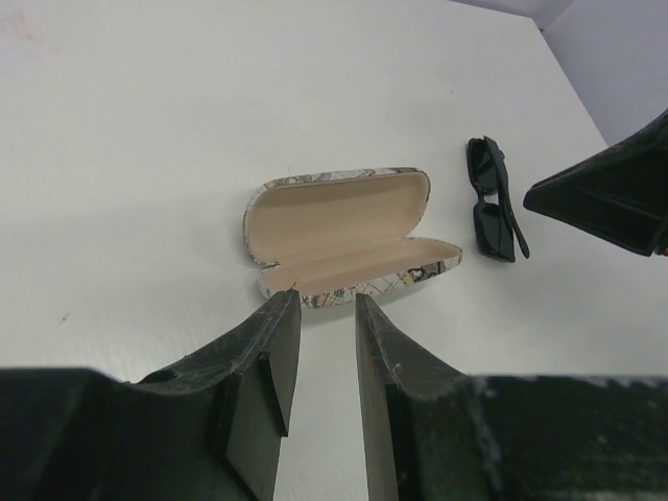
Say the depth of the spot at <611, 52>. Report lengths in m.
I'd say 0.66 m.
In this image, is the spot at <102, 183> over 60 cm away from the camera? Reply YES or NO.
NO.
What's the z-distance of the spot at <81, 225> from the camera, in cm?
Estimated at 24 cm.
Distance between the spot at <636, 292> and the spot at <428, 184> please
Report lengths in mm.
Roughly 364 mm in a straight line.
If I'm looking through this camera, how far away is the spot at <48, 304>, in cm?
Roughly 21 cm.
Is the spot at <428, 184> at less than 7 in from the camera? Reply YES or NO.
NO.
